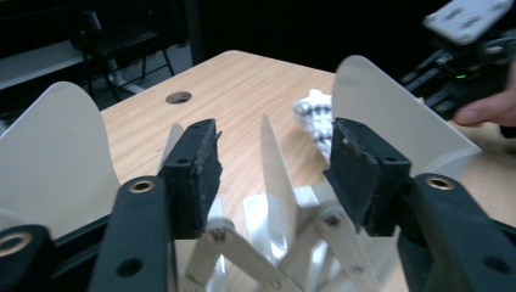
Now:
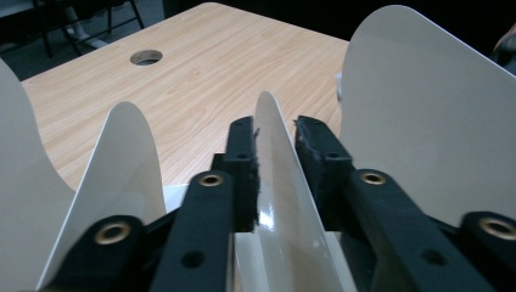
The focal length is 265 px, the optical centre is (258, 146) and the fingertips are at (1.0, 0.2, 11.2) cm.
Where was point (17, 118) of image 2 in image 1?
[98, 140]
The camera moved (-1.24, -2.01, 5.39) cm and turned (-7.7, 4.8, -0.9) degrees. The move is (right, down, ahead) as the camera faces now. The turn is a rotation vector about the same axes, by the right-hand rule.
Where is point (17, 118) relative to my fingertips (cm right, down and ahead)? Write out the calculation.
In image 1: (98, 140)
Lens distortion: small
Without the rotation = (98, 140) rotated by (7.7, -4.8, 0.9) degrees = (64, 100)
Parallax in x = 64 − 17 = 47 px
Pixels from centre = 64 − 258 = -194 px
Depth = (focal length × move right − pixels from centre × move ahead) ÷ parallax = (265 × (-1.24) − (-194) × 5.39) ÷ 47 = (-328.6 − (-1045.66)) ÷ 47 = 717.06 ÷ 47 = 15.3 cm
Right of the camera = (x − centre x) × depth ÷ focal length = (17 − 258) × 15.3 ÷ 265 = -13.9 cm
Down from the camera = (y − centre y) × depth ÷ focal length = (118 − 146) × 15.3 ÷ 265 = -1.6 cm
From the fingertips = (right, down, depth) − fingertips = (-13.9, -1.6, 15.3) − (1.0, 0.2, 11.2) = (-14.9, -1.8, 4.1) cm
Between the fingers? no
